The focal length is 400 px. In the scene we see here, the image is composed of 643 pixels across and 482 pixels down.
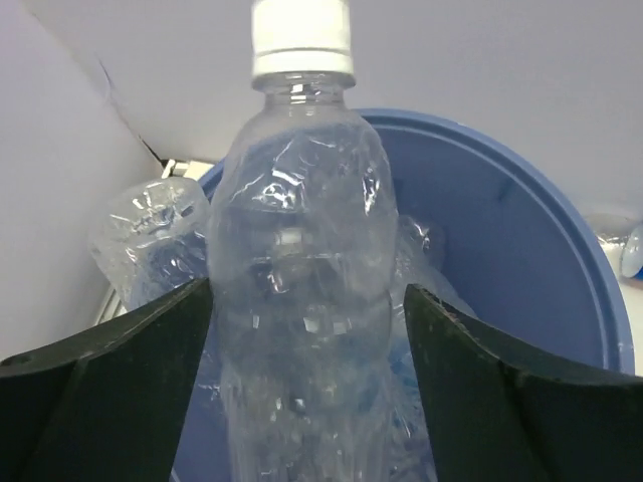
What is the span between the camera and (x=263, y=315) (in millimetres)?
139

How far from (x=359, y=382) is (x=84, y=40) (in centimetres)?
43.3

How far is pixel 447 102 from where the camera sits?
345mm

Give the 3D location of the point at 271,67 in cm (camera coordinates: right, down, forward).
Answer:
(-1.6, -5.8, 12.8)

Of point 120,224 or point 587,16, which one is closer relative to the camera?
point 120,224

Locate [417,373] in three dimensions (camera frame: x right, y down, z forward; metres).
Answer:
(0.032, 0.042, 0.130)

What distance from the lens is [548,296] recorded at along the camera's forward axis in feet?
0.715

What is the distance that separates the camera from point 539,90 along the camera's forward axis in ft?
1.006

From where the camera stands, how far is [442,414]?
104mm

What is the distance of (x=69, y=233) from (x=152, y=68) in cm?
22.5

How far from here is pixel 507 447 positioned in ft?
0.225

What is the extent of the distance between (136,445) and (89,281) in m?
0.507

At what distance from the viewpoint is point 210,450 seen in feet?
0.698

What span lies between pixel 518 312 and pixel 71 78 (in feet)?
1.625

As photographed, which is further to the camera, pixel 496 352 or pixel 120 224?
pixel 120 224

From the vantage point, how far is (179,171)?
1.930ft

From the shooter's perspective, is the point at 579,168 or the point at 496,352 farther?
the point at 579,168
